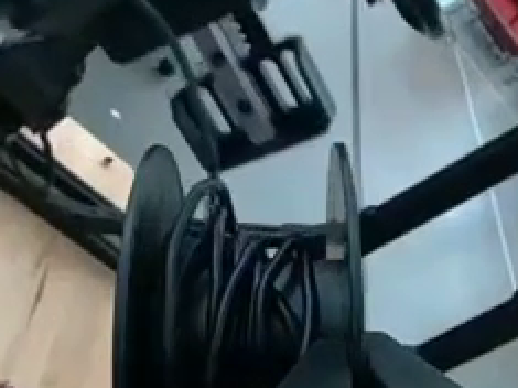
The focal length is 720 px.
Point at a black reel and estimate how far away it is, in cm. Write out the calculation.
Pixel: (236, 289)
Opposite edges: (114, 325), (361, 322)
Apparent size = √((361 - 114)² + (325 - 322)²) = 247 px
Actual size ≈ 4.2 cm
Distance = focal length · actual size / apparent size = 720 · 4.2 / 247 = 12.2 cm
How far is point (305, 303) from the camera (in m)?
0.119
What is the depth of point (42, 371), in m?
0.712
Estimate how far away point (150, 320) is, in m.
0.126
